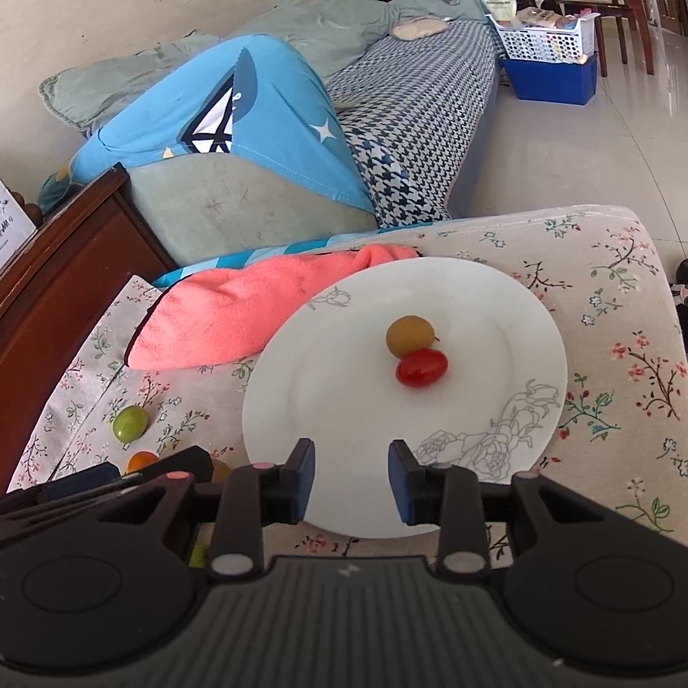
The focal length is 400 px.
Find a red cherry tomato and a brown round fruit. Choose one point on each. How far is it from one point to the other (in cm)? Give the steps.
Red cherry tomato: at (419, 369), depth ~ 22.6 cm
Brown round fruit: at (410, 333), depth ~ 23.9 cm
Offset across the image ~ 2.2 cm
Depth offset = 23.9 - 22.6 = 1.3 cm
Straight-line distance = sqrt(offset across the image**2 + depth offset**2) = sqrt(2.2**2 + 1.3**2) = 2.6 cm
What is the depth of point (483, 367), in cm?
23.0
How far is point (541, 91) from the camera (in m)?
1.211
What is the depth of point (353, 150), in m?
0.403
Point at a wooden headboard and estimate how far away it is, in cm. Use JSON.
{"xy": [36, 299], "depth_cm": 36.3}
